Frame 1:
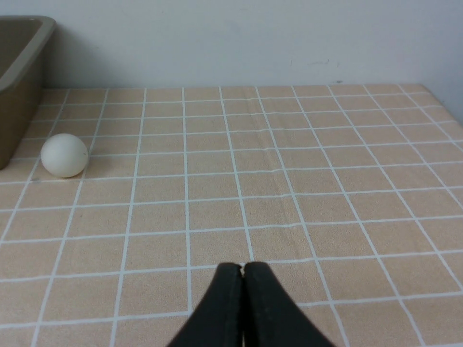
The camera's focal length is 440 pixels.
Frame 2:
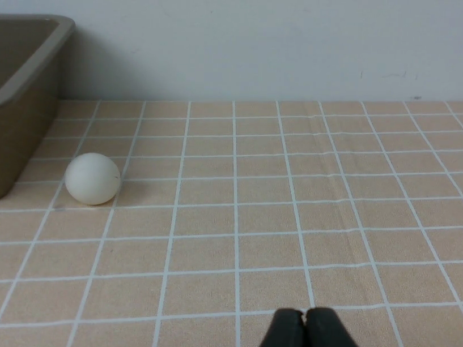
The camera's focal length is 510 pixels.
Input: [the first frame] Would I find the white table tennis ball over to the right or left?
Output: left
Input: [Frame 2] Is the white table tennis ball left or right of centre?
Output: left
